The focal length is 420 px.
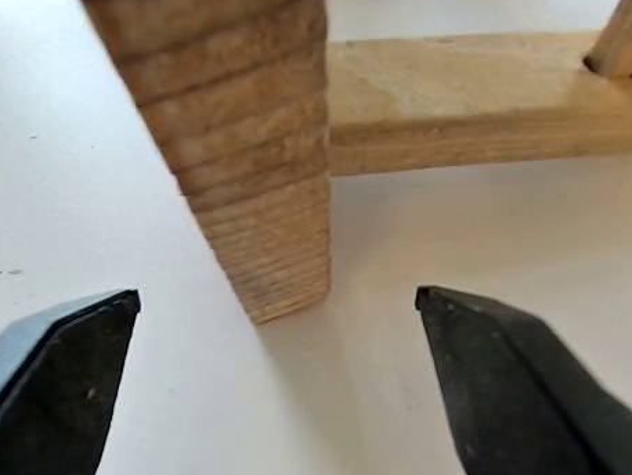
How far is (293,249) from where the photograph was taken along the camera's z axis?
0.09 m

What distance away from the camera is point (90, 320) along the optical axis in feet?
0.25

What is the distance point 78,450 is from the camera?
0.07 meters

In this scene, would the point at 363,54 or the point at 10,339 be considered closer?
the point at 10,339

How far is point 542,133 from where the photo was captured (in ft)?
0.41

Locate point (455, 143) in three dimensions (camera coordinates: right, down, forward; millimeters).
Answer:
(38, -26, 121)

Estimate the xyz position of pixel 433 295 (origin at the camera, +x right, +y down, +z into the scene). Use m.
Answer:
(0.026, 0.013, 0.096)

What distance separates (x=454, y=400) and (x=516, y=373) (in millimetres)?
25

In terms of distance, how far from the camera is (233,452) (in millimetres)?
103

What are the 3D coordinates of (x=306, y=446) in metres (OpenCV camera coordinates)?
(-0.002, 0.054, 0.105)

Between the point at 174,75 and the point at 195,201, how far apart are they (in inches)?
0.85

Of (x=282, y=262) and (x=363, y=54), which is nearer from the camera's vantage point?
(x=282, y=262)

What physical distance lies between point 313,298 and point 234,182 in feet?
0.19

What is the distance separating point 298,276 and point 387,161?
43mm

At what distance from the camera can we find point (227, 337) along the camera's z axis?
0.12m

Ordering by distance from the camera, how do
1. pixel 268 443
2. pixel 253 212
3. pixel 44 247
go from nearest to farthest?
pixel 253 212 < pixel 268 443 < pixel 44 247

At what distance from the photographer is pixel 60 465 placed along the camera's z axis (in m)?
0.06

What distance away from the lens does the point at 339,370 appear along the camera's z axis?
0.378ft

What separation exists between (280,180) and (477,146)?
7.7cm

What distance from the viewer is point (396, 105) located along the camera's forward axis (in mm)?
116

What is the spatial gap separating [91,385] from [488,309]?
74 mm

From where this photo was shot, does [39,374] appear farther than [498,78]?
No

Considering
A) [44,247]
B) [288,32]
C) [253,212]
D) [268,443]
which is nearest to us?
[288,32]
